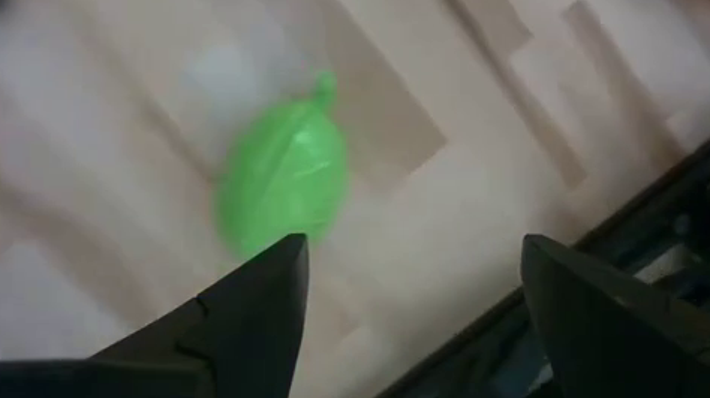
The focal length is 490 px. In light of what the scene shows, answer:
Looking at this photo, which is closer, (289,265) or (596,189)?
(289,265)

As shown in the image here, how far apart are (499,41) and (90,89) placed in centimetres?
17.7

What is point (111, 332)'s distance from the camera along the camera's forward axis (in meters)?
0.240

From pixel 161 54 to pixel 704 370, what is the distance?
0.210 meters

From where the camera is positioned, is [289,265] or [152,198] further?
[152,198]

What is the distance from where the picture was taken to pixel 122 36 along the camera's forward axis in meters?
0.203

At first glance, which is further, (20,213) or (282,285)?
(20,213)

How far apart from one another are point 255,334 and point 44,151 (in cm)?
19.3

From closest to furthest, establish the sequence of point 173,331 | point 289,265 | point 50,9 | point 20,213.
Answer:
point 173,331
point 289,265
point 50,9
point 20,213

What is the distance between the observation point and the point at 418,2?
20.3 cm

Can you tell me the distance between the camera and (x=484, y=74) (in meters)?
0.212

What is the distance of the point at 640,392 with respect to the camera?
0.068 metres

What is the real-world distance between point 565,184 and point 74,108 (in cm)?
22.3

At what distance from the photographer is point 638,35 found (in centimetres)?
20.8

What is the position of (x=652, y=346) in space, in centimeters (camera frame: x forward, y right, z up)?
(6.5, 4.1, -2.0)

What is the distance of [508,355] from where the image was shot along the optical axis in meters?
0.226

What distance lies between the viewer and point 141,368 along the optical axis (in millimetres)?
44

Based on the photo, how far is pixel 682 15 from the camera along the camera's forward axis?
206 millimetres

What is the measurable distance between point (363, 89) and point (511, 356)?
14.1cm

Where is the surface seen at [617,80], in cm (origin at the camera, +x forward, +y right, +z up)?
(21.4, 12.1, 5.5)

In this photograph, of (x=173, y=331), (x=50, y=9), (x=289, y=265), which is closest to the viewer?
(x=173, y=331)

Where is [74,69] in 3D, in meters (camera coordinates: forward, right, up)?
(0.207, -0.118, 0.055)

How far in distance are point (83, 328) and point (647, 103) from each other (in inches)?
11.25
